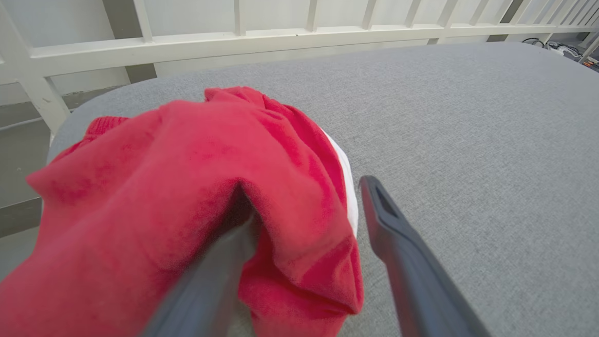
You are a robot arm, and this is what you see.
Measured from the camera, the farther of the surface at (55,113) and the surface at (466,32) is the surface at (466,32).
Measured from the camera, the farther of the surface at (151,58) and the white railing located at (283,36) is the white railing located at (283,36).
Measured from the camera, the farther of the surface at (274,43) and the surface at (388,4) is the surface at (388,4).
